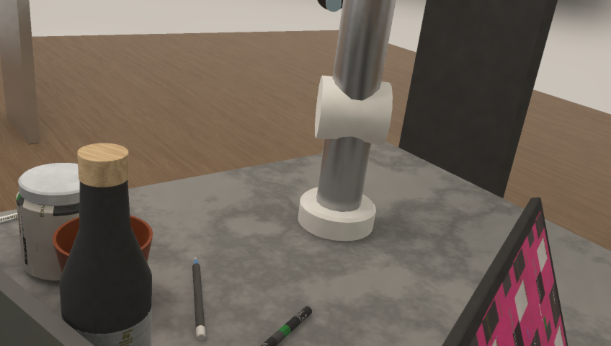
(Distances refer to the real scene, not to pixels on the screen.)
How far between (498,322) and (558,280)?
17.13 inches

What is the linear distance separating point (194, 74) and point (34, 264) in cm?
362.1

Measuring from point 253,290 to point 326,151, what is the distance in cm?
20.5

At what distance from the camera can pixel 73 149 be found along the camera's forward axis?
2.682m

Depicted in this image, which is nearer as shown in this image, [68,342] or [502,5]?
[68,342]

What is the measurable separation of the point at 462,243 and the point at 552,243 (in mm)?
137

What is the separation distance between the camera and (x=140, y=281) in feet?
1.275

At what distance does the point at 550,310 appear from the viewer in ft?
1.498

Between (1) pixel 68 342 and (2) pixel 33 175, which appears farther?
(2) pixel 33 175

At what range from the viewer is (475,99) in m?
1.481

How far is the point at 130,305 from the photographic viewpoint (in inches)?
15.09

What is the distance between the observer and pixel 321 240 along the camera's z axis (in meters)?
0.756

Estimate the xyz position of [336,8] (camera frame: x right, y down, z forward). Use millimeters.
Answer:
(60, -316, 1122)

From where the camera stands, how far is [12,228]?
0.698m

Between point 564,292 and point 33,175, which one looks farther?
point 564,292

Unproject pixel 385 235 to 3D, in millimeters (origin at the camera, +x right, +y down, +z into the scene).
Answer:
(107, 84, 787)

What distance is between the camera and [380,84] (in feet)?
2.317
